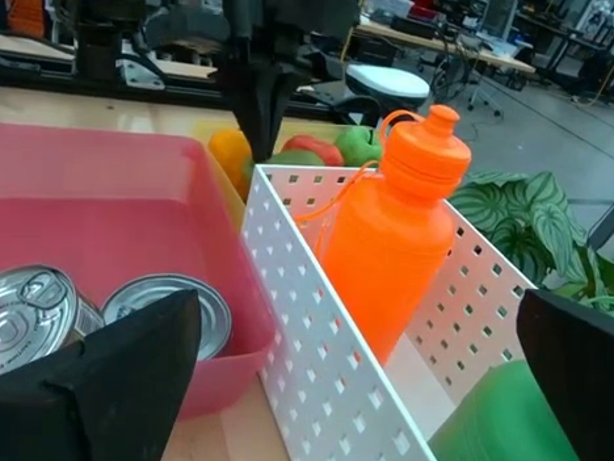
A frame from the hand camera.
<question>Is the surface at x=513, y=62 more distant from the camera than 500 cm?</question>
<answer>Nope.</answer>
